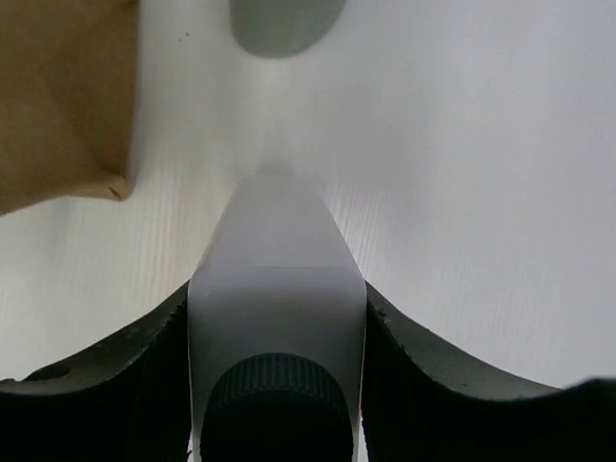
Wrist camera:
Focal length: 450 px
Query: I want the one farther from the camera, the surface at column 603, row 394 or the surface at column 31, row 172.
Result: the surface at column 31, row 172
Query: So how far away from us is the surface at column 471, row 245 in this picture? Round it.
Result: approximately 33 centimeters
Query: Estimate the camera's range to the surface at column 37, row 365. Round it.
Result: approximately 30 centimeters
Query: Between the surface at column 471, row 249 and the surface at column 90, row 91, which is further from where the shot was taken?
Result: the surface at column 471, row 249
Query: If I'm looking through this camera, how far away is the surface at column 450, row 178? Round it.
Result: approximately 32 centimeters
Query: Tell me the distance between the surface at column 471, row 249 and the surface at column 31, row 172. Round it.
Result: approximately 28 centimeters
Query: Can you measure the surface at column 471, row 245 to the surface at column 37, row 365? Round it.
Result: approximately 32 centimeters
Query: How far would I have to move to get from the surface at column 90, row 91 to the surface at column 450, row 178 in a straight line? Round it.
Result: approximately 24 centimeters
